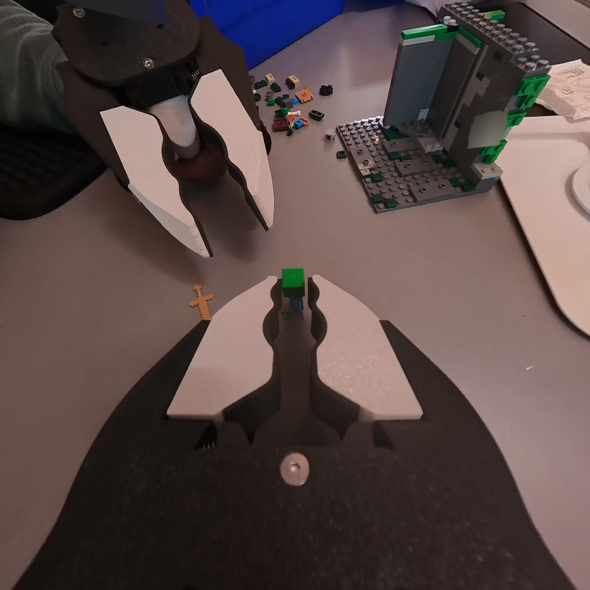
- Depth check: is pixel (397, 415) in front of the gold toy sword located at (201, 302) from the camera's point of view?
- Yes
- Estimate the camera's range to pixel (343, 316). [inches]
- 3.8 inches
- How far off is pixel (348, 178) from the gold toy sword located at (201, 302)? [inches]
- 6.6 inches
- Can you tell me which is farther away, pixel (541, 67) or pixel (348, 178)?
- Pixel (348, 178)
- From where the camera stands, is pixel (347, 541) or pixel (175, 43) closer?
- Pixel (347, 541)
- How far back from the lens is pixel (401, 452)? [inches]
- 2.2 inches
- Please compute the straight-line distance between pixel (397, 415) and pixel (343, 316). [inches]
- 1.6 inches
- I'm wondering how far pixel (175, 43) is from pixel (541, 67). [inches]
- 8.3 inches
